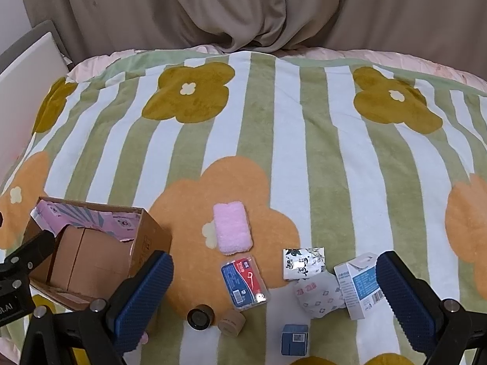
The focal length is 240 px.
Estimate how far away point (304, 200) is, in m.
0.40
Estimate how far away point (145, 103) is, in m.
0.54
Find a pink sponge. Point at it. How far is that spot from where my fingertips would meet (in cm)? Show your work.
Where the fingertips would meet: pixel (276, 246), depth ≈ 12.9 cm
Pink sponge: pixel (232, 228), depth ≈ 37.3 cm
Forward = object depth - fingertip depth = 37.3 - 12.9 = 24.4 cm
Right of the fingertips ≈ -6.7 cm
Down from the fingertips ≈ 4.0 cm
Total distance = √(forward² + right² + down²) = √(24.4² + (-6.7)² + 4.0²) = 25.6 cm
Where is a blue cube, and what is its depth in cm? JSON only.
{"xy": [295, 340], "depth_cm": 27.4}
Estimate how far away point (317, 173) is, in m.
0.42
